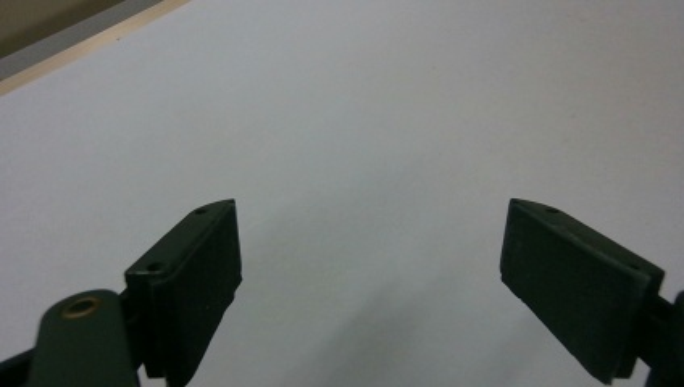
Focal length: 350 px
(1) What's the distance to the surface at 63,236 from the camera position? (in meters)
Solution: About 0.203 meters
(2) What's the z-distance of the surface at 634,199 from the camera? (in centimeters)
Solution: About 15.6 centimeters
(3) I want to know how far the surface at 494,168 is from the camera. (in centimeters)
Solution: About 17.8 centimeters
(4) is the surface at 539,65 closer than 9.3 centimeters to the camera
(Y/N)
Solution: N
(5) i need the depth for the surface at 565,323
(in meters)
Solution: About 0.079 meters
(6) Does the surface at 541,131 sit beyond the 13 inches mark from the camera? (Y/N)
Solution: N
